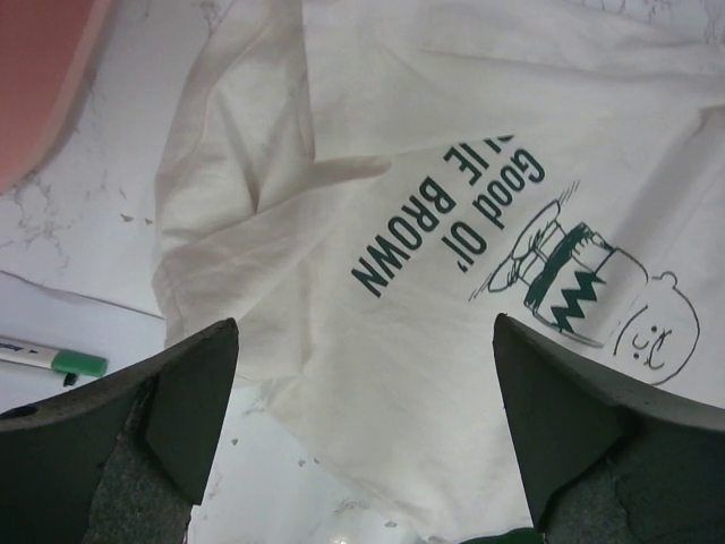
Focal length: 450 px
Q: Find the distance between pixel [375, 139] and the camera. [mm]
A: The depth is 308 mm.
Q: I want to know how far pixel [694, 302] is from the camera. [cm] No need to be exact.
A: I'd estimate 37 cm.
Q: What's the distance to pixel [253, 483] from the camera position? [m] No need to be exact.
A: Approximately 0.34 m.
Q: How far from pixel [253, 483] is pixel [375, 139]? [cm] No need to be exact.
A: Around 27 cm, point to point.
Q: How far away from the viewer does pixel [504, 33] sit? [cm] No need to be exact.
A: The camera is 31 cm from pixel [504, 33].
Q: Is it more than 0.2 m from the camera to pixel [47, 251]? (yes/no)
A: yes
